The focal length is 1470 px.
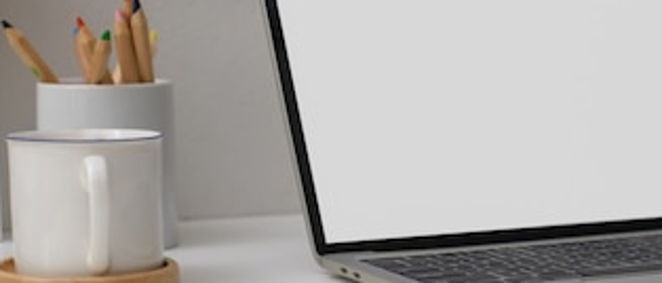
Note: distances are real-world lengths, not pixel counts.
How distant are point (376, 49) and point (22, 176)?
0.29m

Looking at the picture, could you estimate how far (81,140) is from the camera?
2.94 ft

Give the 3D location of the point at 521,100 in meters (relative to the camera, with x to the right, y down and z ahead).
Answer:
(0.14, -0.03, 1.08)

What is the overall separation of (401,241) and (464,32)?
18cm

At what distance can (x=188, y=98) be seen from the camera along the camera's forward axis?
123cm

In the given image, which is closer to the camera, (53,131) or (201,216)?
(53,131)

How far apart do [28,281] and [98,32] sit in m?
0.37

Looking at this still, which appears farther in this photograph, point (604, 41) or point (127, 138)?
point (604, 41)

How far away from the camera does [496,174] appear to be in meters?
1.04

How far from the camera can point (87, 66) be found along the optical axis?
1.05 metres

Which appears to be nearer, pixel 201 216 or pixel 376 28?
pixel 376 28

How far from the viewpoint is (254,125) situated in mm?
1261

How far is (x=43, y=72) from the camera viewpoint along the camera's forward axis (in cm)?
106

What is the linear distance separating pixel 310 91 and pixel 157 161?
152 millimetres

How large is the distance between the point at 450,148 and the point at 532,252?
11 centimetres

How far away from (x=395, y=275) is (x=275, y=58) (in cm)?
20

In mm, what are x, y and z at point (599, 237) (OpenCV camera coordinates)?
(191, 68, 1037)

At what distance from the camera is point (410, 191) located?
1.00 metres

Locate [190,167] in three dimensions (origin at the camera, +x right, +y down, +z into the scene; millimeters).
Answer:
(-117, 22, 1243)

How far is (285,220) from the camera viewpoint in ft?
4.08

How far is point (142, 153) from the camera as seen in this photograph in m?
0.88
